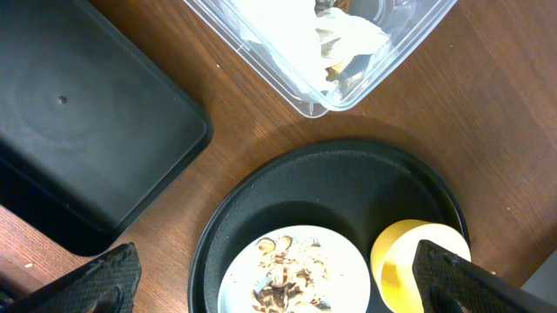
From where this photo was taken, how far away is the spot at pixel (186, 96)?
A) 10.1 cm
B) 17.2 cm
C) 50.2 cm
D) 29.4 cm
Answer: D)
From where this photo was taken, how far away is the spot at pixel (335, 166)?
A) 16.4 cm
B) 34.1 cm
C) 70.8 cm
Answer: B)
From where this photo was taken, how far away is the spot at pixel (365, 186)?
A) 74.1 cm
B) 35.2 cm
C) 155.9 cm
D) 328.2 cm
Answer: B)
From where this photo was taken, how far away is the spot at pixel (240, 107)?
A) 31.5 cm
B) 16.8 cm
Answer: A)
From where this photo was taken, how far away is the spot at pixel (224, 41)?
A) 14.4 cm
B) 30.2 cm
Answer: B)
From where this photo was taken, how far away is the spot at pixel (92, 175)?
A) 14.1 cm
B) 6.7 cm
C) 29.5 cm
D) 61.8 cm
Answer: C)
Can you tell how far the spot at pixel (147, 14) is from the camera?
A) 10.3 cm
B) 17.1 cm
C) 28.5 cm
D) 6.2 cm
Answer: C)
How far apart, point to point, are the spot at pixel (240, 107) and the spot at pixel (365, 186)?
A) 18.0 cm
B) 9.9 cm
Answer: A)
